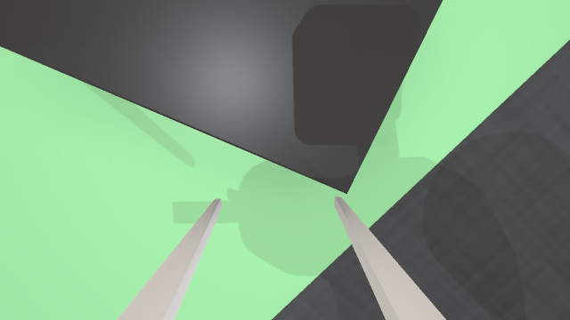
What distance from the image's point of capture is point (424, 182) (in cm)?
15.8

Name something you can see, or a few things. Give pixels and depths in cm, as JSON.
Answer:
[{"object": "box", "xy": [240, 67], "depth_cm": 11.0}]

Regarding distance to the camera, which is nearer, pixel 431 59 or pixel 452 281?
pixel 431 59

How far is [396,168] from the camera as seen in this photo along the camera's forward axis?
6.18 inches

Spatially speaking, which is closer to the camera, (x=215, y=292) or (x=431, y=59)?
(x=431, y=59)

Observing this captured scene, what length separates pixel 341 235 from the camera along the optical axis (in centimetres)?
16.3

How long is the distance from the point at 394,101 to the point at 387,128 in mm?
11

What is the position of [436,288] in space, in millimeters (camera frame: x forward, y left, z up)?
(169, -72, -61)

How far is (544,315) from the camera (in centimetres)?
17.2

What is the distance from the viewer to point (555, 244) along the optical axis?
0.165 m

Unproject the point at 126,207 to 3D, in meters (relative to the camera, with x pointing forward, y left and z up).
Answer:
(0.160, 0.071, -0.021)

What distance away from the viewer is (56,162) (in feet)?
0.509

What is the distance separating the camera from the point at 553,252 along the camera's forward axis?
165 mm

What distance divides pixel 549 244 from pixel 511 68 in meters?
0.083

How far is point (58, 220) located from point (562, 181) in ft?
0.739

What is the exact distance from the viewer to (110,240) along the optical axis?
6.41 inches

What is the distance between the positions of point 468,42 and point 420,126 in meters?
0.038
